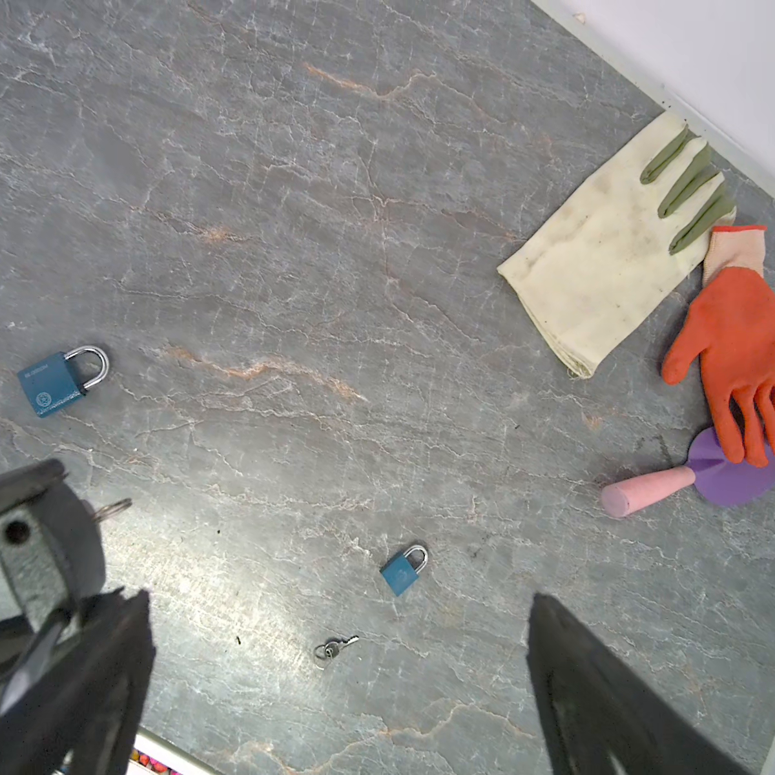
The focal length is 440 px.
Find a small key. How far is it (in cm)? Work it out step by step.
Position in the image: (334, 647)
Opposite edges: (315, 656), (357, 635)
Size in the image = sqrt((357 - 315)^2 + (656 - 635)^2) = 47 px
Physical size ≈ 3.8 cm
Depth = focal length * physical size / size in the image = 440 * 3.8 / 47 = 35.6 cm
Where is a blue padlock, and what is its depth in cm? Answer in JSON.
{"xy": [399, 574], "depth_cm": 36.6}
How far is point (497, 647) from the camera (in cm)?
38.5
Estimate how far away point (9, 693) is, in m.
0.097
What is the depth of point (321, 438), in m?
0.375
